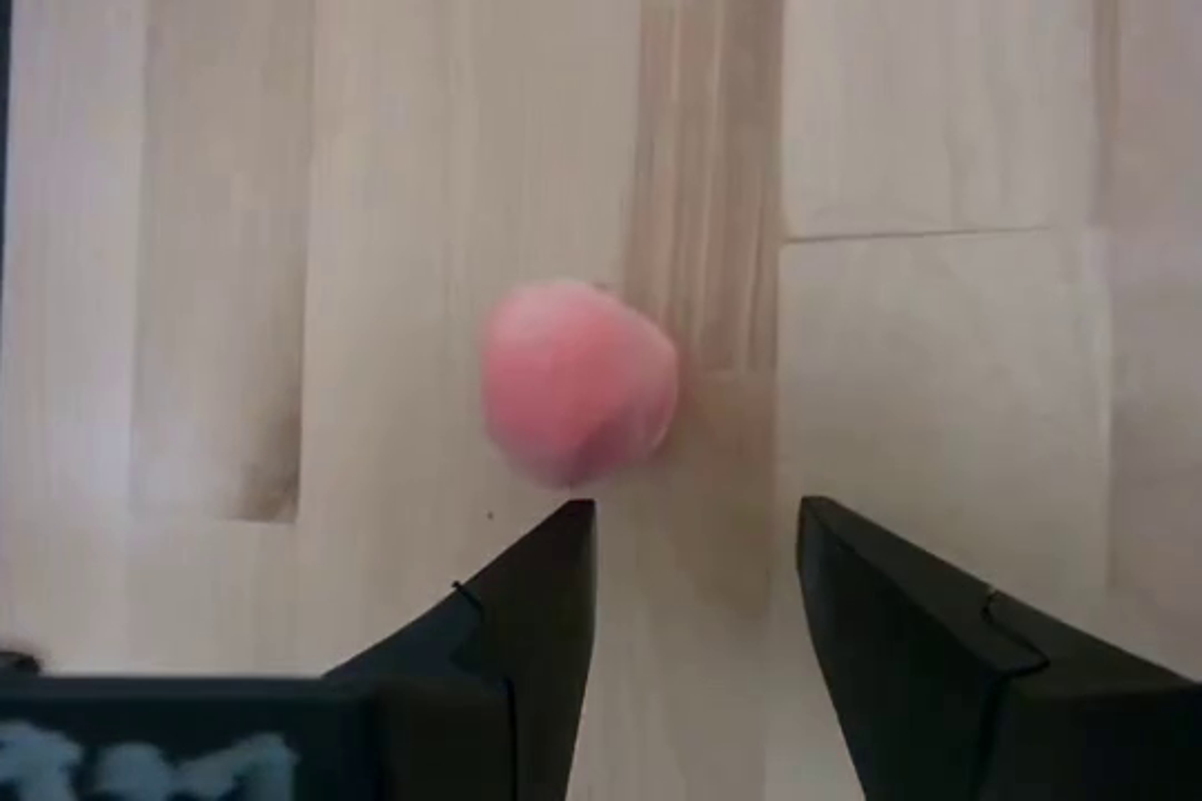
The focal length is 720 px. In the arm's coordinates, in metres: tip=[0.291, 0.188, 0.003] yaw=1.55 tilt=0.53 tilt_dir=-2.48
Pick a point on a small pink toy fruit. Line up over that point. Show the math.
Small pink toy fruit: pixel (577, 381)
Where the gripper would land: (713, 517)
Offset right in the picture: about -0.017 m
Offset up in the picture: about 0.022 m
Picture right, in the arm's axes = (cos(yaw), sin(yaw)) = (cos(1.55), sin(1.55)) = (0.021, 1.000)
Picture up, in the arm's axes = (-sin(yaw), cos(yaw)) = (-1.000, 0.021)
Move = offset right * picture right + offset up * picture up = -0.017 * (0.021, 1.000) + 0.022 * (-1.000, 0.021) = (-0.022, -0.017) m
Target = tip + move = (0.291, 0.188) + (-0.022, -0.017) = (0.269, 0.171) m
Length of the move = sqrt((-0.022)^2 + (-0.017)^2) = 0.028 m
Already lined up (within 0.02 m)? 0.028 >= 0.02, so no
